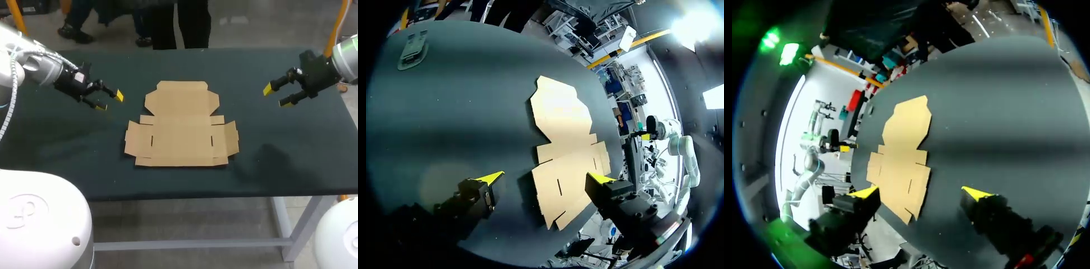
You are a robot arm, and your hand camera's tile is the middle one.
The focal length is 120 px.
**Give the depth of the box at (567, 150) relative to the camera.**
approx. 29.6 centimetres

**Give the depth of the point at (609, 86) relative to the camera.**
approx. 363.9 centimetres

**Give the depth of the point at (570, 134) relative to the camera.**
approx. 31.9 centimetres

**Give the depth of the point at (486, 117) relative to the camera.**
approx. 18.3 centimetres

